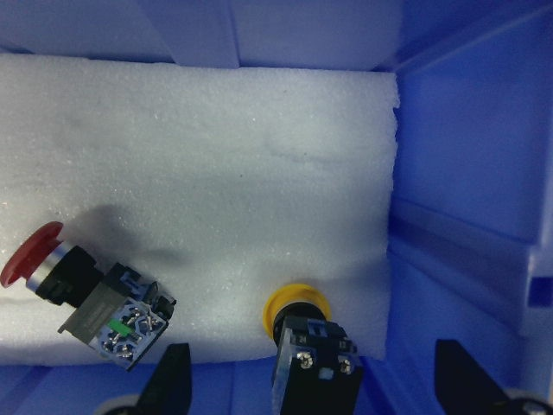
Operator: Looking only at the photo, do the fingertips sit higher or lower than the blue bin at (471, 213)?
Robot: lower
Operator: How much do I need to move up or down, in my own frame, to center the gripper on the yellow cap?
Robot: up 0.1 inches
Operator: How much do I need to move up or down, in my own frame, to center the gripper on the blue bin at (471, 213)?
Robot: up 2.2 inches
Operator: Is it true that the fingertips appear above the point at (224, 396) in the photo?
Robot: yes
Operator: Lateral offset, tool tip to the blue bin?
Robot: right 2.6 inches
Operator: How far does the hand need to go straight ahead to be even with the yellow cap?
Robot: approx. 2.5 inches
